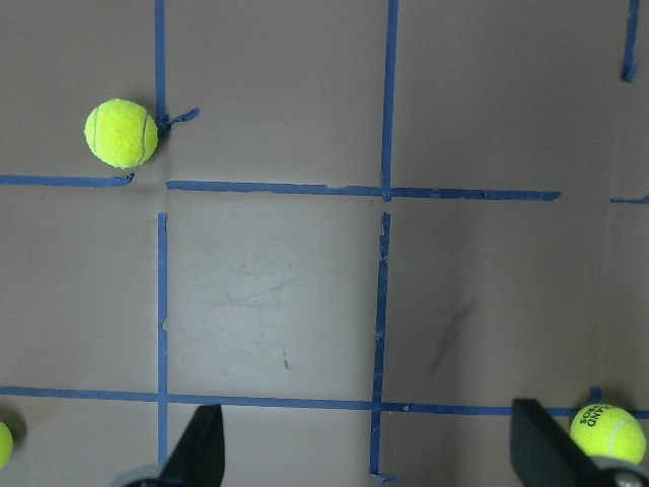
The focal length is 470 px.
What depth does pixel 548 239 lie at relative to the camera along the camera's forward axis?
0.50 m

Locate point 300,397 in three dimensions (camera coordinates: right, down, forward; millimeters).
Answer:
(-32, 174, 527)

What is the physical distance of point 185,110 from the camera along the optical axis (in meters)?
0.49

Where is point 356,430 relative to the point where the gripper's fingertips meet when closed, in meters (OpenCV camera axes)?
(0.019, 0.154, 0.370)

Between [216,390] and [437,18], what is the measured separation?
1.520ft

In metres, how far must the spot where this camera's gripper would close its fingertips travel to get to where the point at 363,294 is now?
0.35

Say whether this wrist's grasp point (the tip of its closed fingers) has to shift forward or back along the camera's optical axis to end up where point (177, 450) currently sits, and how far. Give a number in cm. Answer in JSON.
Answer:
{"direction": "back", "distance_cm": 4.3}

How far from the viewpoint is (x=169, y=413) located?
1.746ft

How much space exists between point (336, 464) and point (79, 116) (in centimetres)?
47.5

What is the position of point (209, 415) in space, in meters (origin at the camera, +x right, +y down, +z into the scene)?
(-0.035, 0.051, 0.137)

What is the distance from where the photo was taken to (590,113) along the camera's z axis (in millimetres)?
487

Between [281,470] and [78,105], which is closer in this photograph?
[78,105]

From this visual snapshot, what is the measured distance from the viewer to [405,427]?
0.53 m

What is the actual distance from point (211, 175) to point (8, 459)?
1.341 ft

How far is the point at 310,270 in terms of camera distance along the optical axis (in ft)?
1.68

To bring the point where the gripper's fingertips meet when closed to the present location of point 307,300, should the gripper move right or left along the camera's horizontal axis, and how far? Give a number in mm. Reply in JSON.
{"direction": "left", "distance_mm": 35}

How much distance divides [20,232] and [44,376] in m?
0.17

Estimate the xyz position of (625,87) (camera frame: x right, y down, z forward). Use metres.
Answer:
(0.307, -0.160, 0.483)

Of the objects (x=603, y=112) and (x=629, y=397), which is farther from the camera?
(x=629, y=397)

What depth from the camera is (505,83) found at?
48.5cm

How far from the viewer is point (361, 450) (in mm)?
533

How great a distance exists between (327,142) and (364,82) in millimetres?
72

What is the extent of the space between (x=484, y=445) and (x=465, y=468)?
34 mm

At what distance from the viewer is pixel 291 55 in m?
0.48
